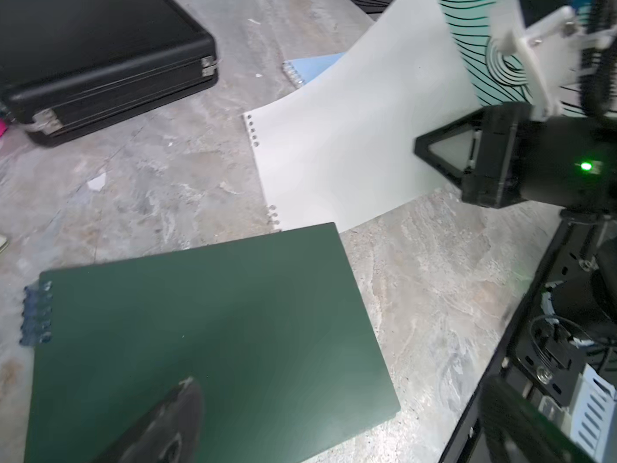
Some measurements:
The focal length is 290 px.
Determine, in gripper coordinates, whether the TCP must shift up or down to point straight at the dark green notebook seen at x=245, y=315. Shift down.
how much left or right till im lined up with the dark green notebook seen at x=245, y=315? Close to 0.086 m to the left.
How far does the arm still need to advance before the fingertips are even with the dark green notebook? The dark green notebook: 0.140 m.
